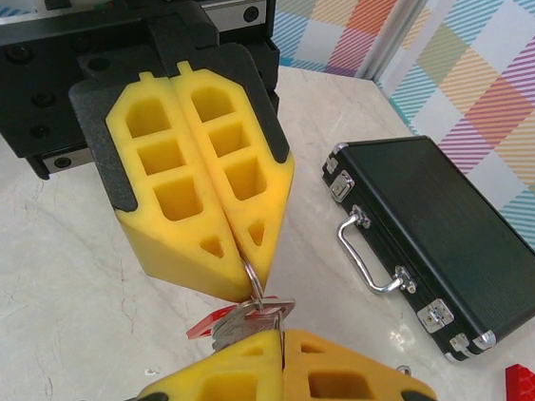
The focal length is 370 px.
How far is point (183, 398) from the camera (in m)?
0.063
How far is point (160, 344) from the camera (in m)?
0.322
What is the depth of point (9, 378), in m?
0.270
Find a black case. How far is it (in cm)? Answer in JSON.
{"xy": [483, 282], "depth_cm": 42.2}
